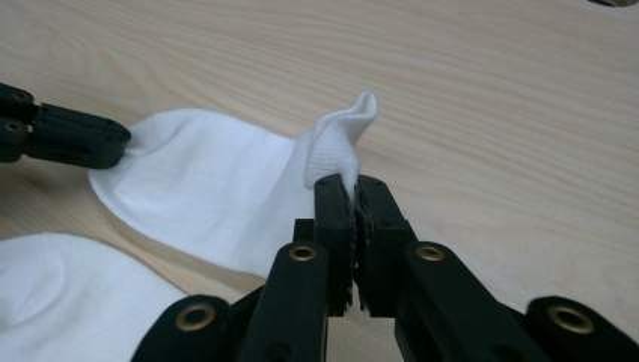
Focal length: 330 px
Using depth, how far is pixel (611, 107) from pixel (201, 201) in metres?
Approx. 0.250 metres

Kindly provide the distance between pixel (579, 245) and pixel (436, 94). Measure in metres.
Approx. 0.115 metres

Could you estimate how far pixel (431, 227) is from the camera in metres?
Approx. 0.162 metres

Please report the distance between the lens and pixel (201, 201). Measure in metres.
Approx. 0.173 metres

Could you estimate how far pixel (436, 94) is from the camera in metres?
Approx. 0.212 metres

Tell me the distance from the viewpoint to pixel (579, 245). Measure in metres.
Approx. 0.154 metres

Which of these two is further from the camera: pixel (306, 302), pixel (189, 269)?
Pixel (189, 269)

